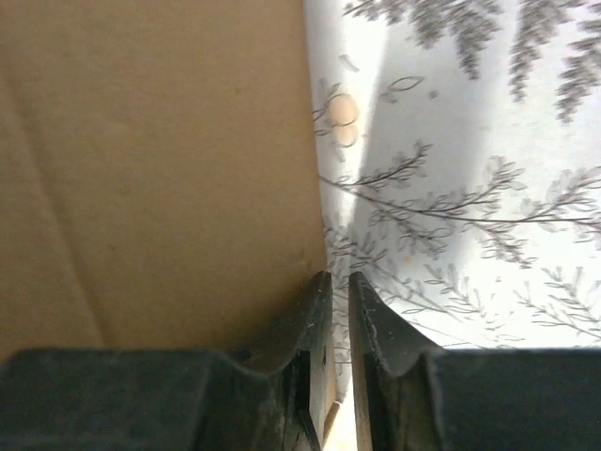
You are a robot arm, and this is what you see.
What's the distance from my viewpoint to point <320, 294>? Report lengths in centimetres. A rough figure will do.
12
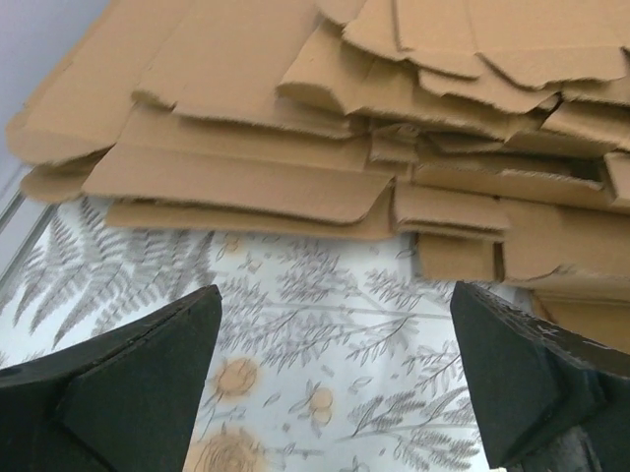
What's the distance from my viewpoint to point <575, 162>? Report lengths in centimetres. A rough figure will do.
22
